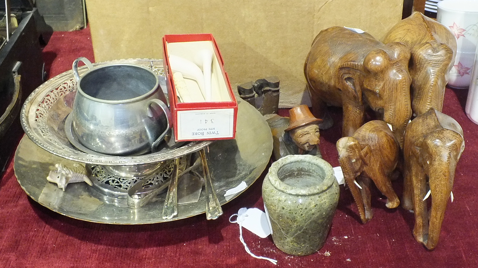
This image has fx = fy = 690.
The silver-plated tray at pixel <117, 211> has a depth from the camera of 86.3 centimeters.
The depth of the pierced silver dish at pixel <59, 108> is 92.5 centimeters.
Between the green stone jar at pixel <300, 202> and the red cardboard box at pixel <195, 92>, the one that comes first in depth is the green stone jar.
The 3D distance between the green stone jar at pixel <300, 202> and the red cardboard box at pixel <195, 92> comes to 22.0 centimeters.
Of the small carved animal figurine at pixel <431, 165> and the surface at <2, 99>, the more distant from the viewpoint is the surface at <2, 99>.
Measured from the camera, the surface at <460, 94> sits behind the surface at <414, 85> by 27.3 centimeters.
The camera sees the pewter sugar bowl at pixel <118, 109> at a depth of 82.7 centimeters.
